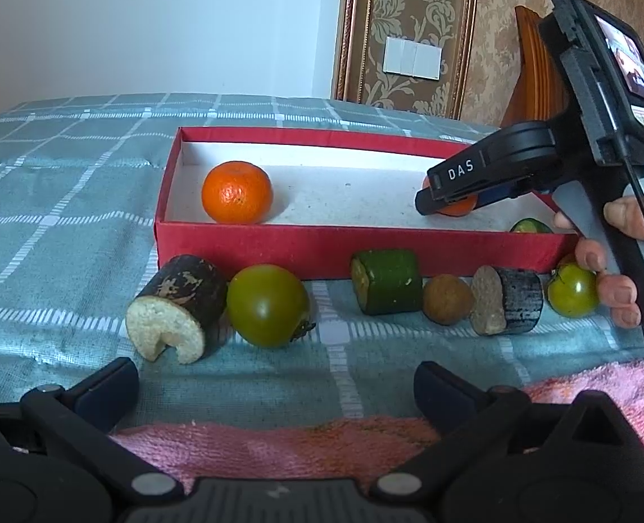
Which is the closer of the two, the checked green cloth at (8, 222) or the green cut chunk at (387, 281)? the green cut chunk
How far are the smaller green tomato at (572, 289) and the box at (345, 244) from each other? approx. 0.140 m
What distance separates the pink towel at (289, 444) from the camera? approx. 0.121 m
